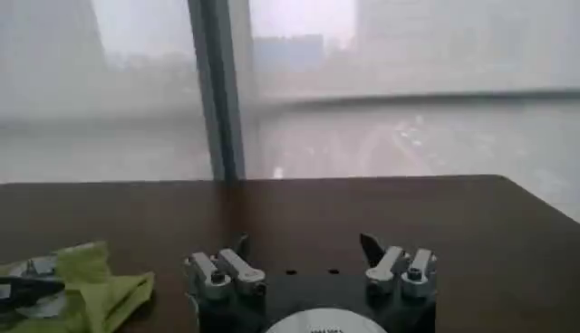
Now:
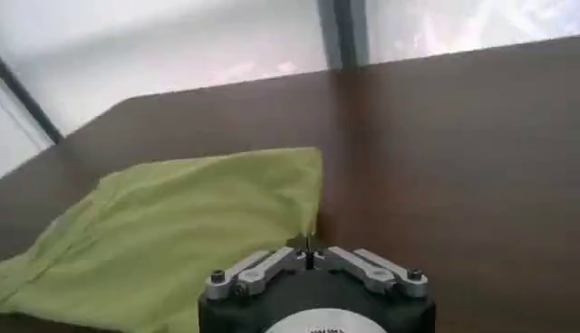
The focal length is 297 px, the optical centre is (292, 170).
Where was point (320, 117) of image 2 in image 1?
[180, 226]
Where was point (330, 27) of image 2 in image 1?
[215, 150]
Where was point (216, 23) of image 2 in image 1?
[117, 134]
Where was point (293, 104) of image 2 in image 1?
[164, 213]
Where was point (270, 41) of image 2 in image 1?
[164, 154]
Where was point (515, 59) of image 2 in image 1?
[327, 190]
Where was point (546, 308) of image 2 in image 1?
out of view
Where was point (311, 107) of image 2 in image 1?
[177, 217]
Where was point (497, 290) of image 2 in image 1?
out of view
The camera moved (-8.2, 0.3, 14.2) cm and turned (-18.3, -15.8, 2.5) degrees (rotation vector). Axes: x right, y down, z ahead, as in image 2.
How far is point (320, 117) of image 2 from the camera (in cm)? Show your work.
In image 1: (180, 226)
Lens distortion: small
Without the rotation = (180, 226) rotated by (18.3, 15.8, -2.5) degrees = (268, 132)
Parallax in x = 268 − 320 = -52 px
Pixels from centre = 268 − 292 = -24 px
Depth = (focal length × move right − pixels from centre × move ahead) ÷ parallax = (297 × (-8.2) − (-24) × 14.2) ÷ (-52) = (-2435.4 − (-340.8)) ÷ (-52) = -2094.6 ÷ (-52) = 40.3 cm
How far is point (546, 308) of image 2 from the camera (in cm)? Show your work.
In image 1: out of view, so can't triangulate
Estimated depth ≈ 15.7 cm
